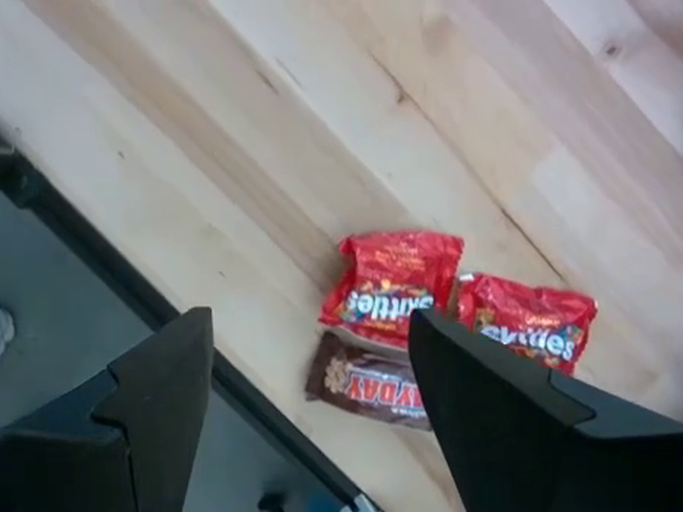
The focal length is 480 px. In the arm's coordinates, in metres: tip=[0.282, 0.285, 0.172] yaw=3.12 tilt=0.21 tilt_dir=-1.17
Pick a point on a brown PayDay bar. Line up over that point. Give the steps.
Brown PayDay bar: at (361, 381)
Spot straight below the gripper: (324, 236)
Offset right in the image ≈ 0.023 m
Offset up in the image ≈ -0.079 m
Image right, in the arm's axes = (cos(yaw), sin(yaw)) = (cos(3.12), sin(3.12)) = (-1.000, 0.022)
Image up, in the arm's axes = (-sin(yaw), cos(yaw)) = (-0.022, -1.000)
Move = offset right * image right + offset up * image up = 0.023 * (-1.000, 0.022) + (-0.079) * (-0.022, -1.000) = (-0.021, 0.080) m
Target = tip + move = (0.282, 0.285) + (-0.021, 0.080) = (0.261, 0.365) m
Length of the move = sqrt((-0.021)^2 + 0.080^2) = 0.083 m
Lined up before the move (within 0.02 m)? 0.083 >= 0.02, so no
